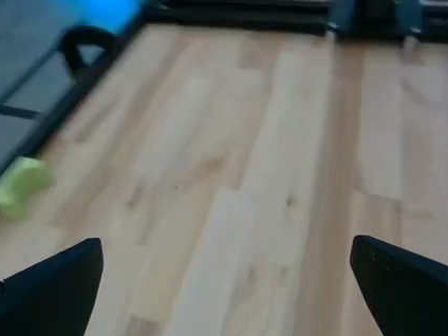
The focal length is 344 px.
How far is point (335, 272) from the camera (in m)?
0.290
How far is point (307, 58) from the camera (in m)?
0.487
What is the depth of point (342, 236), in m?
0.311
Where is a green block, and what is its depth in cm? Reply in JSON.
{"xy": [18, 187], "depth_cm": 36.3}
